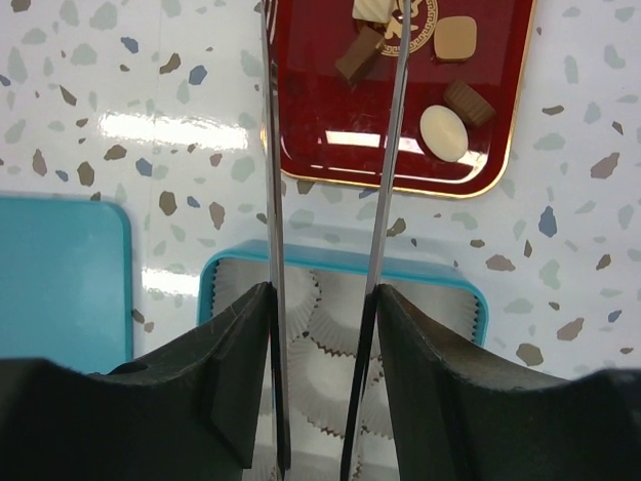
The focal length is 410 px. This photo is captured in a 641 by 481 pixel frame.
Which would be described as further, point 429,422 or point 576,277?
point 576,277

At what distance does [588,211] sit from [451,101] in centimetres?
12.7

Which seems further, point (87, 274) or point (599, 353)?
point (87, 274)

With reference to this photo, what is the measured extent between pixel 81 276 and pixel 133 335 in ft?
0.211

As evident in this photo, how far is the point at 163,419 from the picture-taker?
0.053m

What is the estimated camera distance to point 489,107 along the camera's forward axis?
0.257 meters

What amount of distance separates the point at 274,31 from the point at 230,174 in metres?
0.107

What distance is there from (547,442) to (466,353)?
0.138 ft

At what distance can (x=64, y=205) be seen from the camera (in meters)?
0.323

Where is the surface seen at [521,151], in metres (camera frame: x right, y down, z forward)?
(0.142, -0.063, 0.281)

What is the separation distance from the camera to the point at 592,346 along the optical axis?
29.1 cm

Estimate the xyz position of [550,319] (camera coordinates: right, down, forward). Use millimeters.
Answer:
(170, 58, 293)

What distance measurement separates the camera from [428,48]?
278mm

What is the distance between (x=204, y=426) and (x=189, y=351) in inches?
0.75

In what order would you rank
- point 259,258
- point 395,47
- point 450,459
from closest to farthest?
point 450,459, point 259,258, point 395,47

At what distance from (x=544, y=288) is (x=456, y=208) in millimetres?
87

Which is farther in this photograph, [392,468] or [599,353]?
[392,468]

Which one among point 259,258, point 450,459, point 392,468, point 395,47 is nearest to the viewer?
point 450,459

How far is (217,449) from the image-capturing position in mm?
77

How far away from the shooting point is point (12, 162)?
32.7 cm

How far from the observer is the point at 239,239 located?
1.026ft

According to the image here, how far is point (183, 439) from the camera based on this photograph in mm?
60

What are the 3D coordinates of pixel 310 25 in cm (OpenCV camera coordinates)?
(-0.7, -15.2, 28.5)
